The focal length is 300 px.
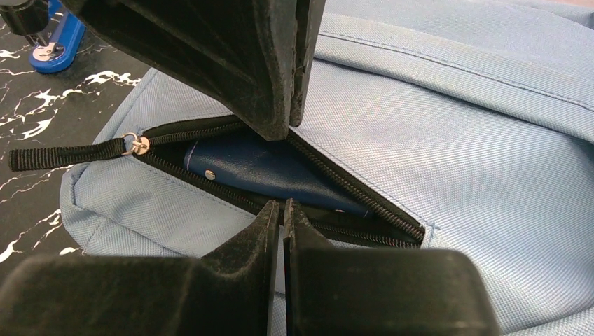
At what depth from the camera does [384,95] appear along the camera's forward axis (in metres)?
0.170

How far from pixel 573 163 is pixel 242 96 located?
0.194 meters

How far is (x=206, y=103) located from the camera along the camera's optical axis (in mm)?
177

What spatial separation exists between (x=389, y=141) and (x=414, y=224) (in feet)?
0.138

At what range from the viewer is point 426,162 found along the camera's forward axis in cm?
15.1

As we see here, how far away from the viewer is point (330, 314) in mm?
30

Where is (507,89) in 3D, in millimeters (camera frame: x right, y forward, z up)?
(122, 174, 47)

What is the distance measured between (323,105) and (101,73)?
0.875 feet

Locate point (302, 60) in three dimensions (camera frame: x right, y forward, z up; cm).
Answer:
(0.2, 9.7, 3.5)

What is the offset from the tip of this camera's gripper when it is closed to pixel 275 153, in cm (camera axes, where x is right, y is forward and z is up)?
(-0.4, 1.3, 2.7)

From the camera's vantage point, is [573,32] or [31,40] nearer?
[573,32]

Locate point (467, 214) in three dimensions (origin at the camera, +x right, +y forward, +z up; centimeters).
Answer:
(8.6, 15.3, -2.2)

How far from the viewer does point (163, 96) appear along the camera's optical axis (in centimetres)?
18.3

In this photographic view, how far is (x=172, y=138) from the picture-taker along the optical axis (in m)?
0.153

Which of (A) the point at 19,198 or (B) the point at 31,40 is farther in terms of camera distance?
(B) the point at 31,40

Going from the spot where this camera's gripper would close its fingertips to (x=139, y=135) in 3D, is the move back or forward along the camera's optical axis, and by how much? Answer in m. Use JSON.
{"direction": "forward", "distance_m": 0.022}

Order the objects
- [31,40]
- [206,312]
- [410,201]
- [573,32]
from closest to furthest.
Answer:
[206,312] → [410,201] → [573,32] → [31,40]

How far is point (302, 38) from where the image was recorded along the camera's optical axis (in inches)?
3.53

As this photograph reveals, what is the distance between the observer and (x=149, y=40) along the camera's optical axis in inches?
3.75

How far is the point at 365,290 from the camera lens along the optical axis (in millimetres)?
31

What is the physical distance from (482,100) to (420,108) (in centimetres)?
3.6

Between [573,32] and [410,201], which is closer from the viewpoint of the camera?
[410,201]

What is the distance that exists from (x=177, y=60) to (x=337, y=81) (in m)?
0.098

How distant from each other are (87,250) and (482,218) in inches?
8.10

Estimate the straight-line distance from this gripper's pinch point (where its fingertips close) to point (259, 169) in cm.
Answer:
2.5

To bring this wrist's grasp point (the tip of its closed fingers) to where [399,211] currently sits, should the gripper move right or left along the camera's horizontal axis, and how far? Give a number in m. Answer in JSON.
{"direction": "right", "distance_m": 0.053}

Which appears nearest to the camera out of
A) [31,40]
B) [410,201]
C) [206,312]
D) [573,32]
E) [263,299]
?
[206,312]
